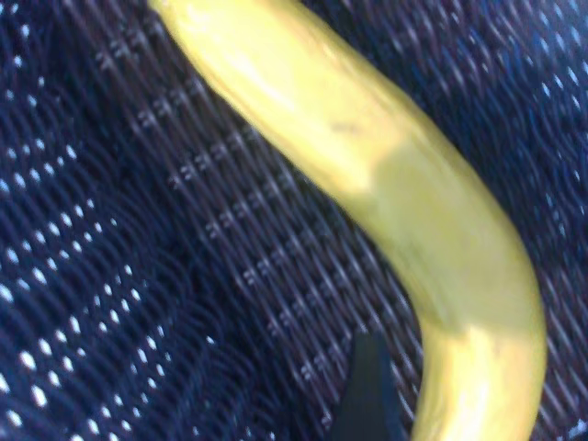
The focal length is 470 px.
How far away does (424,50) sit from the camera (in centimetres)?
21.0

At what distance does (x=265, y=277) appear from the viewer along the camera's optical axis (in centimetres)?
21.2

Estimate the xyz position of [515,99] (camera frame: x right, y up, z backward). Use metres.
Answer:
(0.101, 0.051, -0.220)

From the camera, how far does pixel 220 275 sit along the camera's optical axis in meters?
0.208

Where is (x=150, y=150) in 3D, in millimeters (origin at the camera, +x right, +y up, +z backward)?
(-61, 25, -197)

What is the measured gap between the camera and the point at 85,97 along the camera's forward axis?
0.190 meters

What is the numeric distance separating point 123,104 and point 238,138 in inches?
1.89

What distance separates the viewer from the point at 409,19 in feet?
0.681

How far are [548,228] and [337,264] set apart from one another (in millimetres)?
105

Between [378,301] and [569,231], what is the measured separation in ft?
0.328

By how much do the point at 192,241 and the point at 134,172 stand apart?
0.038 m

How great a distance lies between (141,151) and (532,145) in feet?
0.582

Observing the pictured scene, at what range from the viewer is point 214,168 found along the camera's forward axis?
0.203 m

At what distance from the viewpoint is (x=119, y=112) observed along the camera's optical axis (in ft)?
0.634

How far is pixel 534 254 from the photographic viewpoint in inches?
9.03

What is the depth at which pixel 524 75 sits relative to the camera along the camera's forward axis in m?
0.219

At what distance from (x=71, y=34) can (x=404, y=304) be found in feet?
0.605

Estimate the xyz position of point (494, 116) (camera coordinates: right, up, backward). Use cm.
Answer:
(9.1, 4.4, -21.9)
